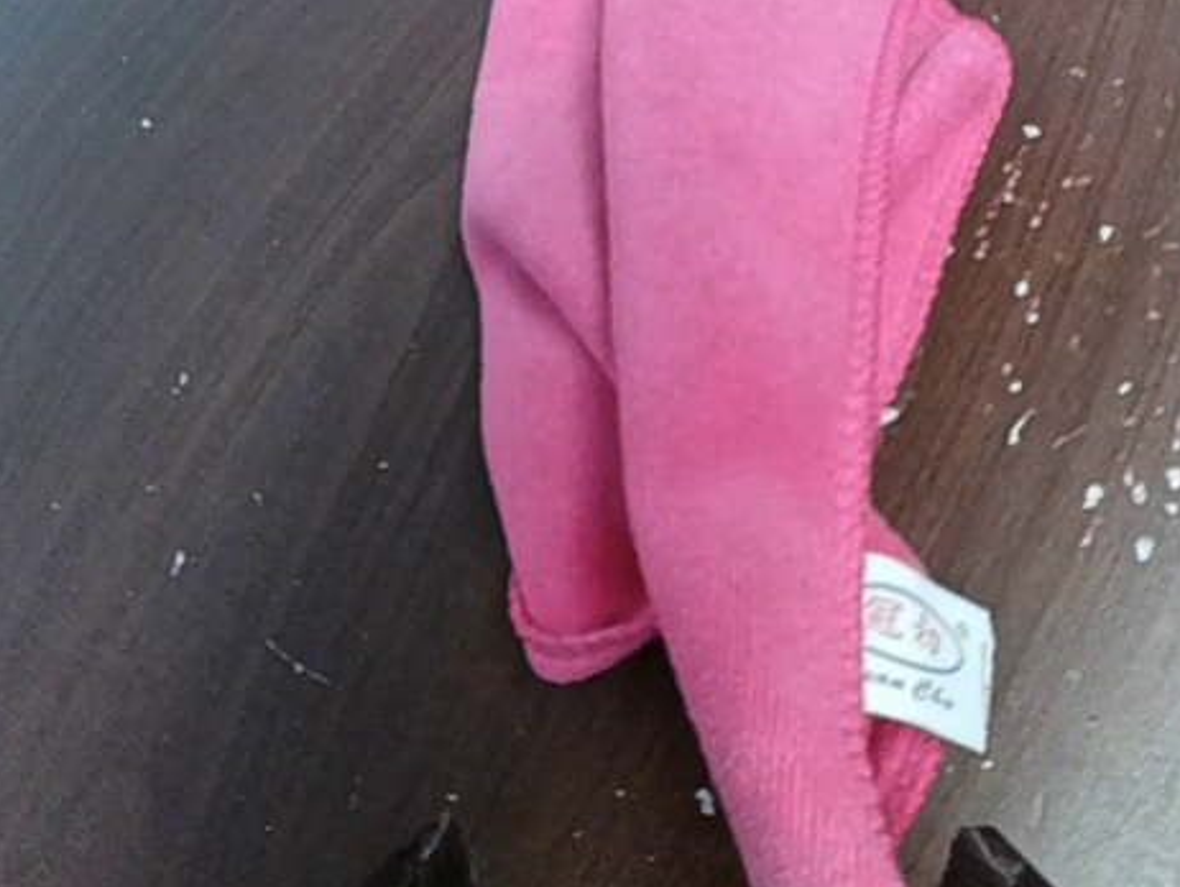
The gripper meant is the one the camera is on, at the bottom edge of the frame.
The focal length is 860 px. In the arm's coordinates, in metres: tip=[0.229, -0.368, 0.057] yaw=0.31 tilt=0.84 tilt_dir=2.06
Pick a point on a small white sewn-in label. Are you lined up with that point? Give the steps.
Small white sewn-in label: at (925, 640)
Spot straight below the gripper: (755, 844)
Error right in the picture ≈ 0.027 m
Error up in the picture ≈ 0.030 m
Picture right, in the arm's axes = (cos(yaw), sin(yaw)) = (cos(0.31), sin(0.31)) = (0.952, 0.305)
Picture up, in the arm's axes = (-sin(yaw), cos(yaw)) = (-0.305, 0.952)
Move = error right × picture right + error up × picture up = 0.027 × (0.952, 0.305) + 0.030 × (-0.305, 0.952) = (0.017, 0.037) m
Target = tip + move = (0.229, -0.368) + (0.017, 0.037) = (0.246, -0.331) m
Length of the move = √(0.017² + 0.037²) = 0.041 m
Lined up (within 0.02 m)? 0.041 ≥ 0.02, so no
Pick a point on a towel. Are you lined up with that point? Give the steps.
Towel: at (739, 108)
Spot straight below the gripper: (755, 844)
Error right in the picture ≈ 0.004 m
Error up in the picture ≈ 0.127 m
Picture right, in the arm's axes = (cos(yaw), sin(yaw)) = (cos(0.31), sin(0.31)) = (0.952, 0.305)
Picture up, in the arm's axes = (-sin(yaw), cos(yaw)) = (-0.305, 0.952)
Move = error right × picture right + error up × picture up = 0.004 × (0.952, 0.305) + 0.127 × (-0.305, 0.952) = (-0.035, 0.122) m
Target = tip + move = (0.229, -0.368) + (-0.035, 0.122) = (0.194, -0.246) m
Length of the move = √((-0.035)² + 0.122²) = 0.127 m
Lined up (within 0.02 m)? 0.127 ≥ 0.02, so no
